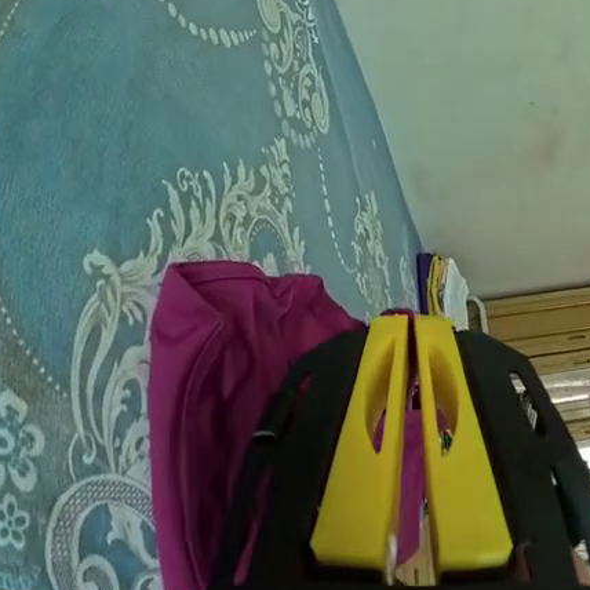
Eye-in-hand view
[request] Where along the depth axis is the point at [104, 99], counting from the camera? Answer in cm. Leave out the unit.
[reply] 21.8
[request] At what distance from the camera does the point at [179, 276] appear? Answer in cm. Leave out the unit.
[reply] 24.9
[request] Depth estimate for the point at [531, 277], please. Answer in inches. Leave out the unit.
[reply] 74.2
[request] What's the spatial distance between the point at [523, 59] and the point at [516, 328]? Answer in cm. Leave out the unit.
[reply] 161.9
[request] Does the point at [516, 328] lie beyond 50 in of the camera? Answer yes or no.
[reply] Yes
